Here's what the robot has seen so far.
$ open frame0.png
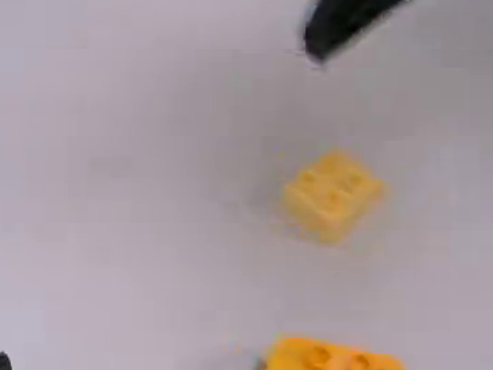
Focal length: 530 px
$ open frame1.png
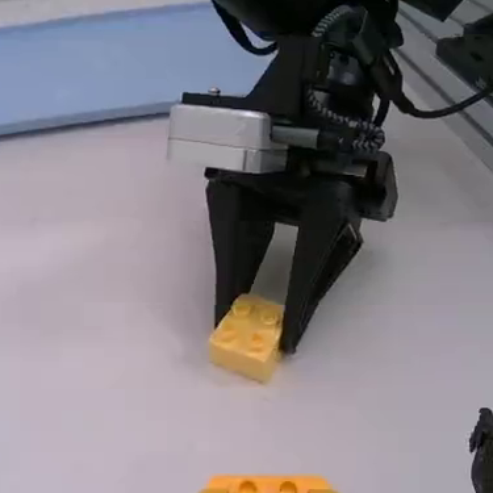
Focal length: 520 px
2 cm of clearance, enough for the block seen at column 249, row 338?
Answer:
No.
